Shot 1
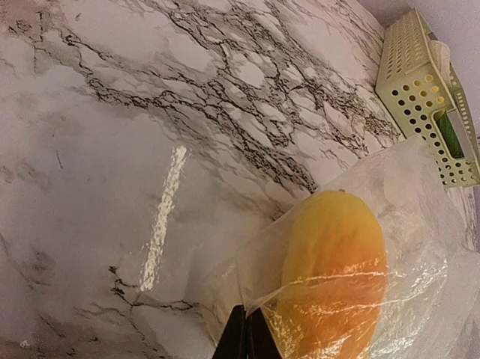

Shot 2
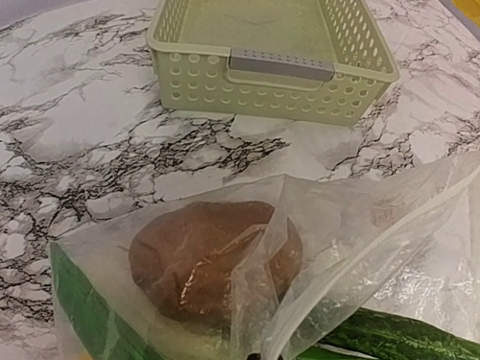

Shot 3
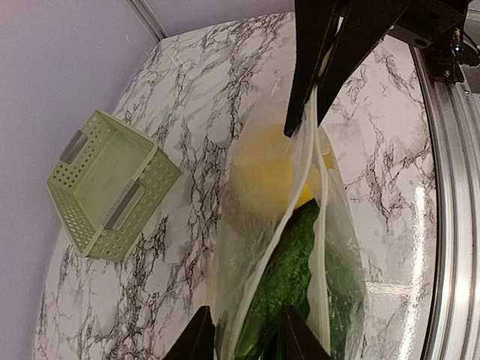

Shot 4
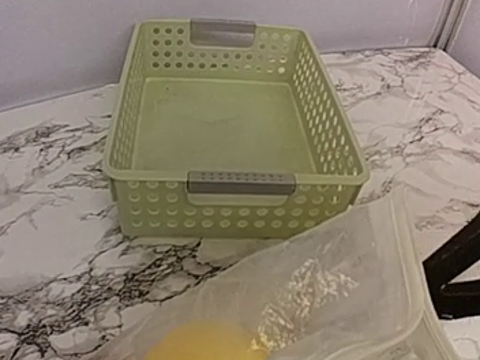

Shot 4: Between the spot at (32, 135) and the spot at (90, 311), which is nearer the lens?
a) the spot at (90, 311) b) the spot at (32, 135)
a
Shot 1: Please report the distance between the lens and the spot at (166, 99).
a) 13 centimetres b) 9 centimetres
a
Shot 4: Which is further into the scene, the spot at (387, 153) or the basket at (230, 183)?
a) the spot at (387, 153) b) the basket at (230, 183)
a
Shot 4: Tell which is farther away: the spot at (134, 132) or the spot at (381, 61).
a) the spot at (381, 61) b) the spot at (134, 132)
a
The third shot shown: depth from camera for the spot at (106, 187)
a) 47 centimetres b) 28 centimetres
a
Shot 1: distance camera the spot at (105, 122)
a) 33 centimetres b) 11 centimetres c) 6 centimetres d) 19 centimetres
b
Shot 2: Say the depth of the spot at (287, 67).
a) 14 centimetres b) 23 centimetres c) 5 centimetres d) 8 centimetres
b
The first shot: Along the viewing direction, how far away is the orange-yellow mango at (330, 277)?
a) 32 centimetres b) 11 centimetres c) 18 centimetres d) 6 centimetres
b
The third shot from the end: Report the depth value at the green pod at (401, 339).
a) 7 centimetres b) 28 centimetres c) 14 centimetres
c
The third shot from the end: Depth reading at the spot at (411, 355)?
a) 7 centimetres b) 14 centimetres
b
